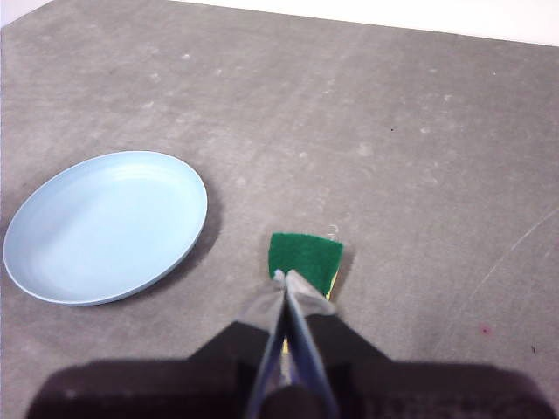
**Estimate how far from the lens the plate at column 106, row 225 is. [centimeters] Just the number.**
41.8

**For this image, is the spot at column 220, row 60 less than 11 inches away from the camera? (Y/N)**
N.

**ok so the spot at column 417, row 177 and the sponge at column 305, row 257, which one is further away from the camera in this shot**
spot at column 417, row 177

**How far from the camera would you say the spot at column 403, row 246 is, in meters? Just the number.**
0.387

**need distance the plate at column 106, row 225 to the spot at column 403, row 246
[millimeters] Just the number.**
307

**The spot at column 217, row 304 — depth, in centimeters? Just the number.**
35.7

